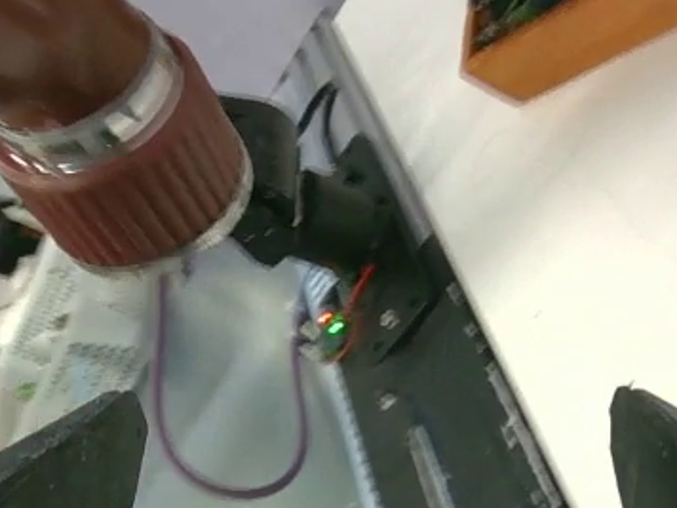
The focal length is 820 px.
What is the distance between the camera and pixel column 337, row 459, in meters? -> 0.54 m
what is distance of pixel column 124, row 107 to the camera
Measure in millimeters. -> 124 mm
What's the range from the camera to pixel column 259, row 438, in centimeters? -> 64 cm
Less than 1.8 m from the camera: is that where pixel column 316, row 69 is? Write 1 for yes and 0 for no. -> 1
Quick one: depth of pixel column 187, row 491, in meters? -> 0.72 m
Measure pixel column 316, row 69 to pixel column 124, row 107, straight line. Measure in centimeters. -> 67 cm
